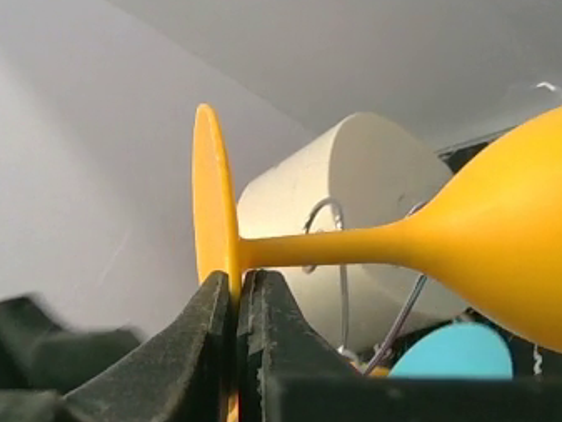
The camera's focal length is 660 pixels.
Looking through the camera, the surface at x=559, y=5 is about 0.671m away.
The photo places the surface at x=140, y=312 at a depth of 0.864m.
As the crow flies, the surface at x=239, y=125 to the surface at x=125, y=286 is 0.292m.
